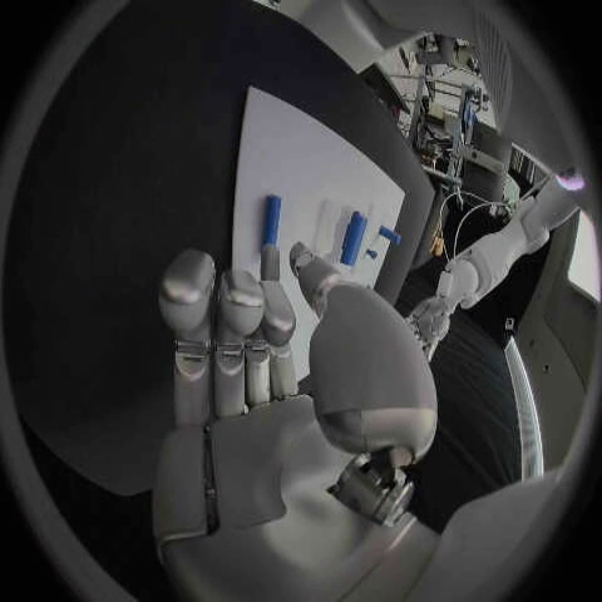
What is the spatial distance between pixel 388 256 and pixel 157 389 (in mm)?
525

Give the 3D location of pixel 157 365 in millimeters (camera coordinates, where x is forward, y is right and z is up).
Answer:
(144, -155, -58)

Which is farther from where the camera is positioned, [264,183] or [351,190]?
[351,190]

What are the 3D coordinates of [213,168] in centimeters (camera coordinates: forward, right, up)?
(10.9, -6.6, 8.4)

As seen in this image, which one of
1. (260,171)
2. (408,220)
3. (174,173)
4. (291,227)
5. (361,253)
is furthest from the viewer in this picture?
(408,220)

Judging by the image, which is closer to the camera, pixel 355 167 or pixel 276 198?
pixel 276 198

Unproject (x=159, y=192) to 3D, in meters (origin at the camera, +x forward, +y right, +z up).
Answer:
(0.091, -0.102, 0.065)

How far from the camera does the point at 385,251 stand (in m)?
0.378

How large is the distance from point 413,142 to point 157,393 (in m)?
1.727

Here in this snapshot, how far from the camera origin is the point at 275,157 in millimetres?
131

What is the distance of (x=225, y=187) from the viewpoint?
0.400 feet

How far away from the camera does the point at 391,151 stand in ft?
0.743

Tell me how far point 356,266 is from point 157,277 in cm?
30.7

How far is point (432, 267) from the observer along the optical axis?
2.305 m

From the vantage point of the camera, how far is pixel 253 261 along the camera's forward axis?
16.8 cm

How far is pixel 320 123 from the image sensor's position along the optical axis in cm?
13.8

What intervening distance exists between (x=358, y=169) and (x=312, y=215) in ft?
0.306

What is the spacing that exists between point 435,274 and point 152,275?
3240 mm

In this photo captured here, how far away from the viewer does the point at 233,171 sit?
120mm

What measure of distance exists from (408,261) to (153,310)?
0.763 meters

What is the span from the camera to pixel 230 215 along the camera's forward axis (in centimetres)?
13.5

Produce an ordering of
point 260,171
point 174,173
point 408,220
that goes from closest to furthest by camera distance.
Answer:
point 174,173, point 260,171, point 408,220

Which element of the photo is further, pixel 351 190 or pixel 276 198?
pixel 351 190
